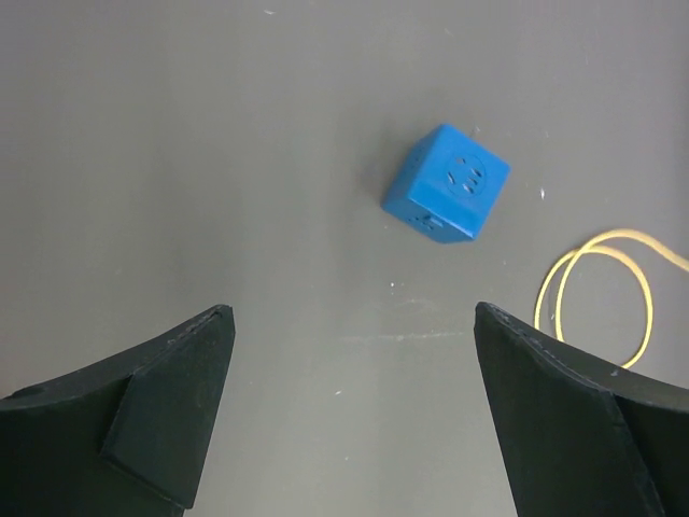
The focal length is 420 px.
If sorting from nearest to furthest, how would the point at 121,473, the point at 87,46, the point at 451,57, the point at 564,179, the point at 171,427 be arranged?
the point at 121,473 → the point at 171,427 → the point at 87,46 → the point at 451,57 → the point at 564,179

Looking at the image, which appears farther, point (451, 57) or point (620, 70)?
point (620, 70)

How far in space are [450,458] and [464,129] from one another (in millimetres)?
270

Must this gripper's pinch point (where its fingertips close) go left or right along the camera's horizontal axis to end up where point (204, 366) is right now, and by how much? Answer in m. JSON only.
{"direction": "left", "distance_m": 0.043}

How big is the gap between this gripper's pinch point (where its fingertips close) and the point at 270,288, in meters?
0.172

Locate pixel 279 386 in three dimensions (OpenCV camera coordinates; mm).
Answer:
(-53, 94, 312)

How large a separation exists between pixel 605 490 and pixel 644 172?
405 millimetres

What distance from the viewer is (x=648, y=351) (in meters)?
0.385

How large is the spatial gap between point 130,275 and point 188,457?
21.5cm

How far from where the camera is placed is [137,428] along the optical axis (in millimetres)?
84

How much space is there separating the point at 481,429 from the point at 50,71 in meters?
0.416

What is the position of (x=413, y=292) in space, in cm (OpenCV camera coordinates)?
(5.1, 2.6, 33.5)

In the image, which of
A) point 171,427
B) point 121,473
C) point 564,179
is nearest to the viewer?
point 121,473

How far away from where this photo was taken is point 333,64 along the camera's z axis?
0.321 meters

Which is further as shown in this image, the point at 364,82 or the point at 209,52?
the point at 364,82

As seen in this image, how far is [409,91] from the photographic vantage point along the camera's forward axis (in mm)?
334

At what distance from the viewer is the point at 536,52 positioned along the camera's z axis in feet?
1.181

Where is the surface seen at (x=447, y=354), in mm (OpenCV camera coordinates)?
(79, 78, 341)

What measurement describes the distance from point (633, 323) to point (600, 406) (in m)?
0.379

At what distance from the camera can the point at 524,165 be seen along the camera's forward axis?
35.7cm

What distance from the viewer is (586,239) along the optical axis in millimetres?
370

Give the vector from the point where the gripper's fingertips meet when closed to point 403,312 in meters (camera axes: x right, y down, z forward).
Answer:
(0.041, 0.023, 0.184)

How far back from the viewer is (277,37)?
0.312 meters

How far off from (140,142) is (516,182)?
0.295m

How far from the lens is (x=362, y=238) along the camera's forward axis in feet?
1.068

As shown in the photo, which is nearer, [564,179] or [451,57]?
[451,57]

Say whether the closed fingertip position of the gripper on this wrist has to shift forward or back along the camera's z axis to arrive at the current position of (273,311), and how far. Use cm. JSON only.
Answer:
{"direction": "forward", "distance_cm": 16.2}
